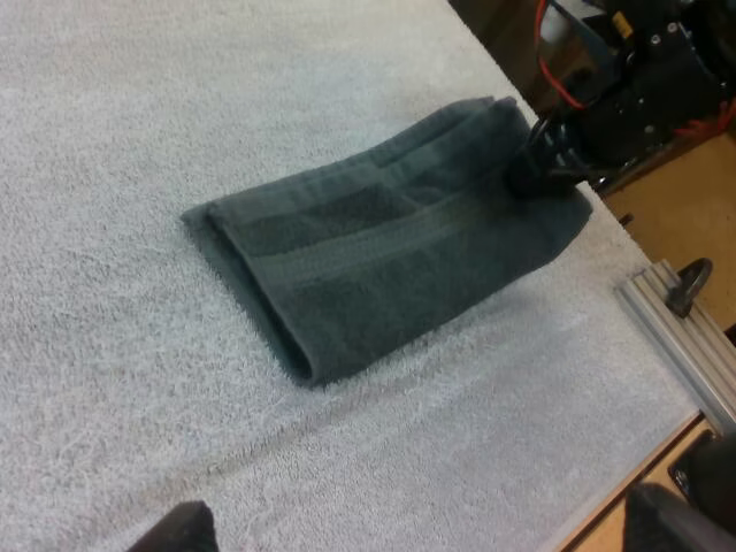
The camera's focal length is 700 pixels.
The nearer to the camera, of the spot at pixel (414, 480) and the spot at pixel (350, 78), is the spot at pixel (414, 480).
The scene depth at the spot at pixel (121, 455) is 302 millimetres.
From the viewpoint of this photo, the spot at pixel (552, 133) is 445 millimetres away.
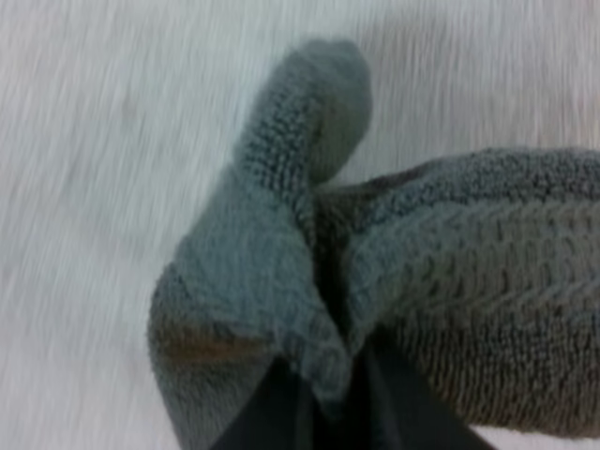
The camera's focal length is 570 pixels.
The scene depth at the spot at pixel (45, 176) is 307 millimetres.
From the viewpoint of this photo, the spot at pixel (97, 350) is 314 millimetres away.
